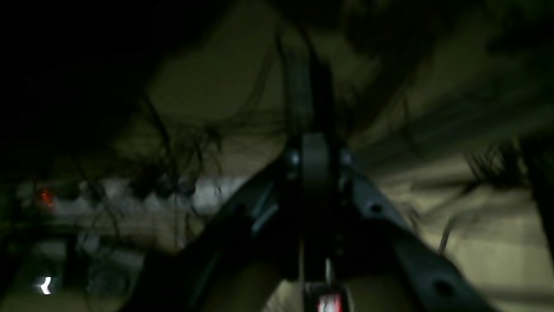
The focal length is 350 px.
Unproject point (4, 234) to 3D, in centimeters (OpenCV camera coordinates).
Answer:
(-48.7, 14.2, 66.4)

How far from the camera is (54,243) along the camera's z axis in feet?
2.21

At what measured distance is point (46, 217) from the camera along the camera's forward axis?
2.215 ft

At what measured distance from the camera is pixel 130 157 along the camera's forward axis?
0.73 m

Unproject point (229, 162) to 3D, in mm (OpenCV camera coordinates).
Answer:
(-102, 16, 772)

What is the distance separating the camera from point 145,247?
0.73 metres

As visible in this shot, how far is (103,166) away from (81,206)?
9.1 centimetres

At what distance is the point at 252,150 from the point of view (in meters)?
0.79

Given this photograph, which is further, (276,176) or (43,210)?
(43,210)

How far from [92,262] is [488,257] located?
111.9cm

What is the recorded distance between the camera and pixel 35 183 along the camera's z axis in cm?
65.8

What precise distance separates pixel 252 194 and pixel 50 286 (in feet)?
2.42

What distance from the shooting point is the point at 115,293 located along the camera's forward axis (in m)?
0.68

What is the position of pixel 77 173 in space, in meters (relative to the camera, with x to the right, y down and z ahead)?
(-0.381, 0.034, 0.700)

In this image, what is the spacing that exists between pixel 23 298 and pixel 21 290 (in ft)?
0.06

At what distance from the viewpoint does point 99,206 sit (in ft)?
2.20

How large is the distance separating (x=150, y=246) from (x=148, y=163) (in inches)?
6.73

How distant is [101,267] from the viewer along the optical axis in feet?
2.25

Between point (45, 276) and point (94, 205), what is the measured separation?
0.15 m
